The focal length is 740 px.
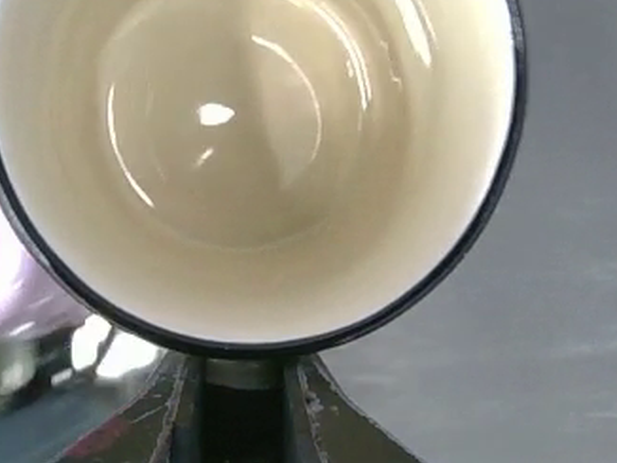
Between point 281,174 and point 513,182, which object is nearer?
point 281,174

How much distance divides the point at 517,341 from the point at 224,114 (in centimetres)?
22.6

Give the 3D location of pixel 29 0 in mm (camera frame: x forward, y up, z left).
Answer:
(119, 38, 46)

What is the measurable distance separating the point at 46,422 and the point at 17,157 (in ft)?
0.830

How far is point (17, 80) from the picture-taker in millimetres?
120

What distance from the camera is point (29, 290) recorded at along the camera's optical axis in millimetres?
302

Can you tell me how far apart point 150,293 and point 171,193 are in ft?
0.104

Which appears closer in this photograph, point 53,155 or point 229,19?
point 53,155

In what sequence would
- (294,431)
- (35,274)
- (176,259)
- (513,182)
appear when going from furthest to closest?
(513,182)
(35,274)
(176,259)
(294,431)

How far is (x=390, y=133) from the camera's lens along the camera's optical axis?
6.02 inches

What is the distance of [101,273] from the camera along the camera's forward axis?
0.407 ft

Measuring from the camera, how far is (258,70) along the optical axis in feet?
0.504

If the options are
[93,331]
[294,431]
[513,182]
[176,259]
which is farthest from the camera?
[93,331]

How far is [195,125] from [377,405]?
0.230 metres

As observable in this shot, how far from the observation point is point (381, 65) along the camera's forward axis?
0.493 feet

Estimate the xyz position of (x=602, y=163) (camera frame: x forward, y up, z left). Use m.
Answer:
(0.330, 0.030, -0.128)

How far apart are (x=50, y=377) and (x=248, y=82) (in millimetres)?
282

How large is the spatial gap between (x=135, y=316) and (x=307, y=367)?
0.030 m

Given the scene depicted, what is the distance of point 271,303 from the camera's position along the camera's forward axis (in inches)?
5.46

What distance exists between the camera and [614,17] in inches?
12.97

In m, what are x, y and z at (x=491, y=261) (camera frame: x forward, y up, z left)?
(0.340, -0.014, -0.082)

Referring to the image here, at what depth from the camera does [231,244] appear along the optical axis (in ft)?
0.520

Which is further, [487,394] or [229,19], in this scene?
[487,394]
